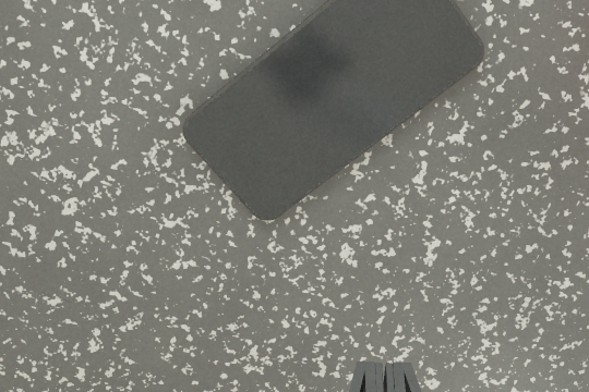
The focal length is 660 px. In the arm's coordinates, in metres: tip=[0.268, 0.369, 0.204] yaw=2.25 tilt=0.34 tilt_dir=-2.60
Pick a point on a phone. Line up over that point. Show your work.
Phone: pixel (329, 95)
Spot straight below the gripper: (327, 94)
Error right in the image ≈ 0.002 m
Error up in the image ≈ -0.001 m
Image right, in the arm's axes = (cos(yaw), sin(yaw)) = (cos(2.25), sin(2.25)) = (-0.628, 0.778)
Image up, in the arm's axes = (-sin(yaw), cos(yaw)) = (-0.778, -0.628)
Move = error right * image right + error up * image up = 0.002 * (-0.628, 0.778) + (-0.001) * (-0.778, -0.628) = (0.000, 0.002) m
Target = tip + move = (0.268, 0.369) + (0.000, 0.002) = (0.268, 0.371) m
Length of the move = sqrt(0.000^2 + 0.002^2) = 0.002 m
Lined up before the move (within 0.02 m)? 0.002 < 0.02, so yes
